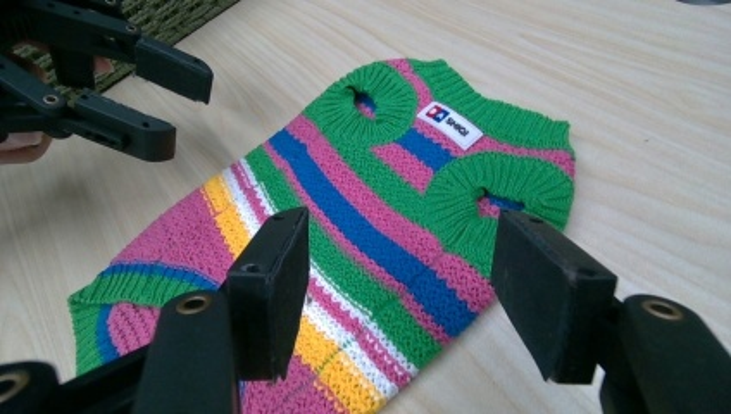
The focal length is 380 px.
Question: camera to the sweater at x=371, y=214 distance pls
Answer: 19.1 centimetres

Question: Check which of the surface at x=476, y=323 and the surface at x=90, y=330 is farther from the camera.
Answer: the surface at x=90, y=330

Question: closer to camera: the surface at x=464, y=188 or the surface at x=509, y=390?
Answer: the surface at x=509, y=390

Question: How far does the camera sit from the surface at x=99, y=321?
Answer: 20.1 centimetres

Question: Say the depth of the surface at x=604, y=130.
Answer: 19.0 centimetres

